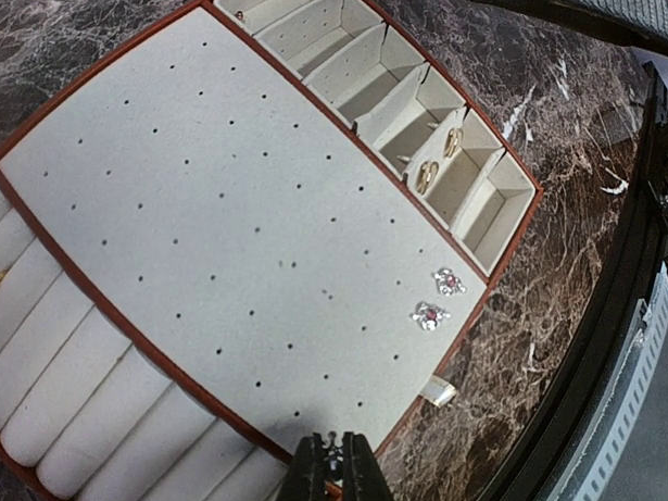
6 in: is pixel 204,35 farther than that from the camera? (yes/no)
no

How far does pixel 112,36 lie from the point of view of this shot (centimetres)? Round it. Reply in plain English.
The distance from the camera to pixel 112,36 is 12 cm.

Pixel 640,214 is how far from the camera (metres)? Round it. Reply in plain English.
Pixel 640,214 lies at roughly 0.24 m from the camera.

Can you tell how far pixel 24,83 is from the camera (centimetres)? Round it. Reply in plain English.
In this image, the depth of pixel 24,83 is roughly 10 cm.

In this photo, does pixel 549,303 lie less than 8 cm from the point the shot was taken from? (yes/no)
no

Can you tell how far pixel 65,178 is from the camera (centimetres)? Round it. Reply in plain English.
The camera sees pixel 65,178 at a depth of 9 cm.

